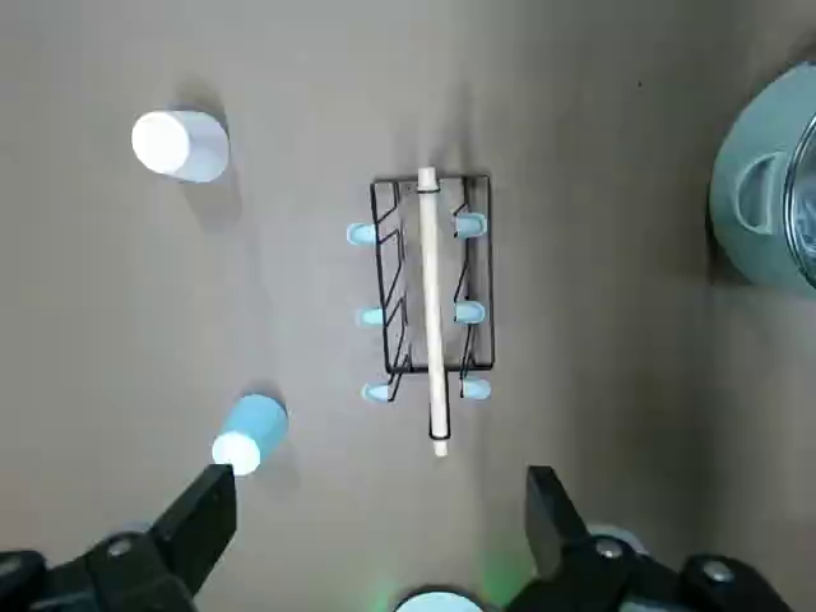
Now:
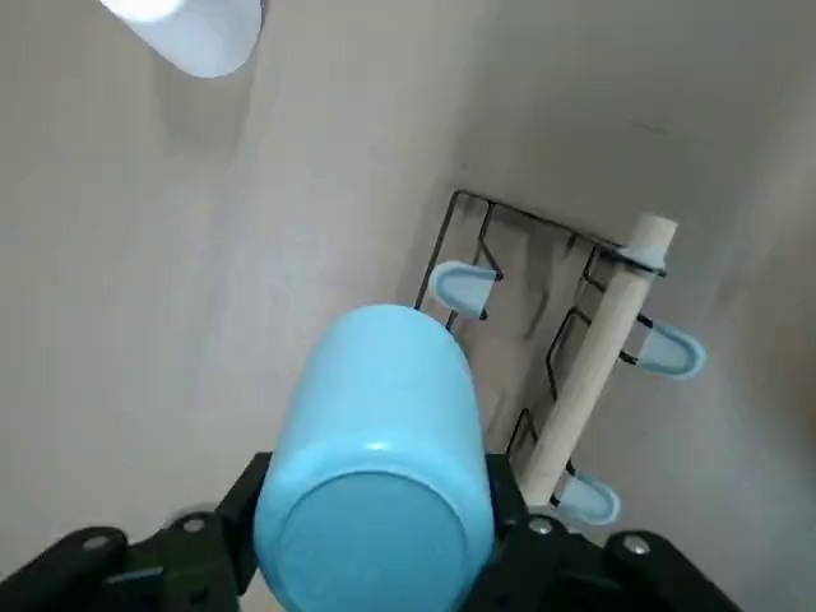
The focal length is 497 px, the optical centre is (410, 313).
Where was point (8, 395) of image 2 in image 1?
[173, 405]
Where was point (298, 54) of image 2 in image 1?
[253, 144]
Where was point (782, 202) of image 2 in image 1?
[569, 106]
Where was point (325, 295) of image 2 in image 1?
[324, 274]
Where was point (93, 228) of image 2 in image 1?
[183, 289]
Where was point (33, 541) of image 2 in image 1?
hidden
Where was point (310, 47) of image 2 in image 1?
[258, 138]
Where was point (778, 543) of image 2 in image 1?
[675, 320]
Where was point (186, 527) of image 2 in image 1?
on the gripper
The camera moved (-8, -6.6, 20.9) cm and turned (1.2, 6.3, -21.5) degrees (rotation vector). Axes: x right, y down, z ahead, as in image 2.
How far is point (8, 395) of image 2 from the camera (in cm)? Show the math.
In image 1: (173, 405)
Lens distortion: small
Corrected for the turn = (173, 405) rotated by (-1.2, -6.3, 21.5) degrees = (81, 312)
Disparity in y = 312 − 395 = -83 px
Pixels from centre = 312 − 313 = -1 px
Depth = (focal length × move down − pixels from centre × move ahead) / disparity = (497 × (-6.6) − (-1) × 20.9) / (-83) = (-3280.2 − (-20.9)) / (-83) = -3259.3 / (-83) = 39.3 cm
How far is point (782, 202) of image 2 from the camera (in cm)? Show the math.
In image 1: (569, 106)
Lens distortion: small
Corrected for the turn = (569, 106) rotated by (-1.2, -6.3, 21.5) degrees = (570, 184)
Disparity in x = 570 − 782 = -212 px
Pixels from centre = 570 − 410 = 160 px
Depth = (focal length × move right − pixels from centre × move ahead) / disparity = (497 × (-8) − 160 × 20.9) / (-212) = (-3976 − 3344) / (-212) = -7320 / (-212) = 34.5 cm
